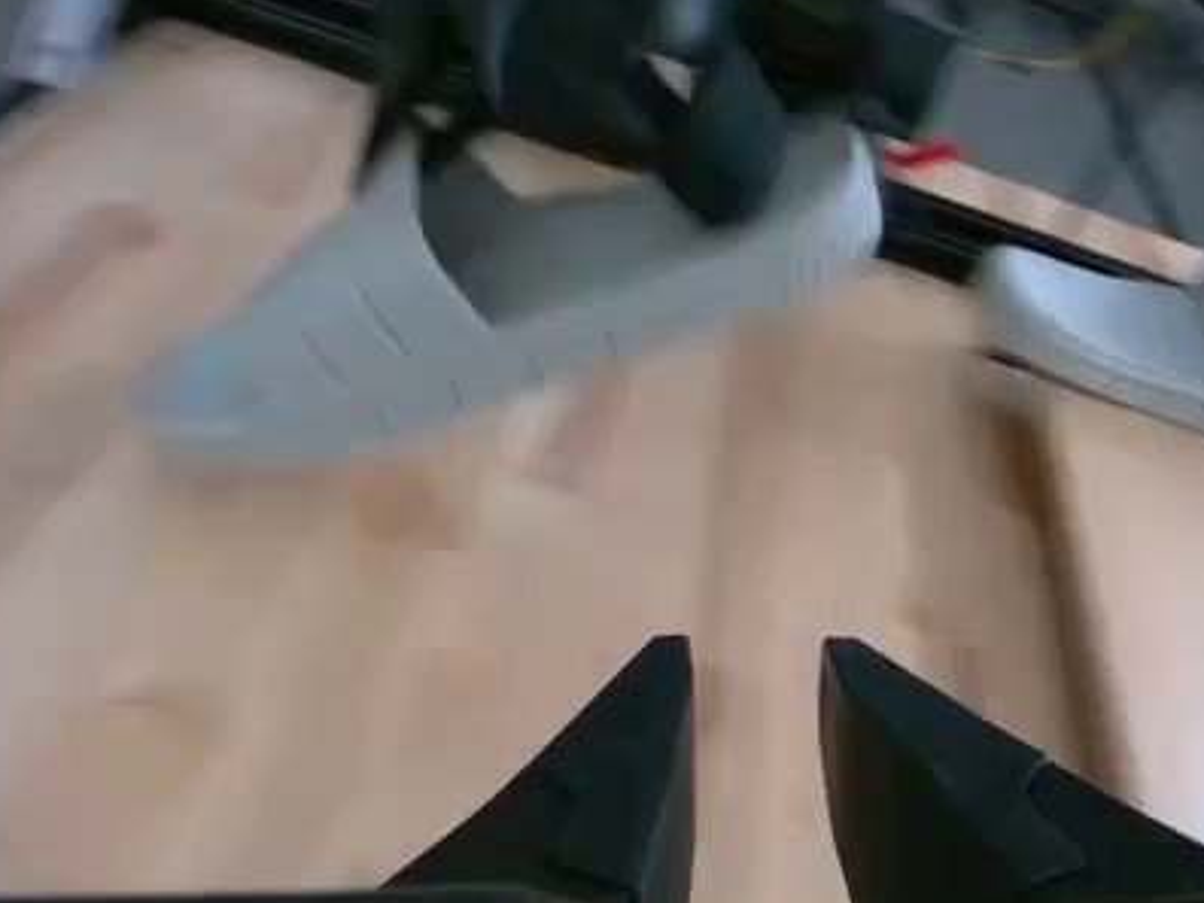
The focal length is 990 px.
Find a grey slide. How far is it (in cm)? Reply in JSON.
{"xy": [408, 299], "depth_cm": 28.9}
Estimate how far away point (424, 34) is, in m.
0.280
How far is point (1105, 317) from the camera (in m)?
0.505
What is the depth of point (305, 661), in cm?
33.0
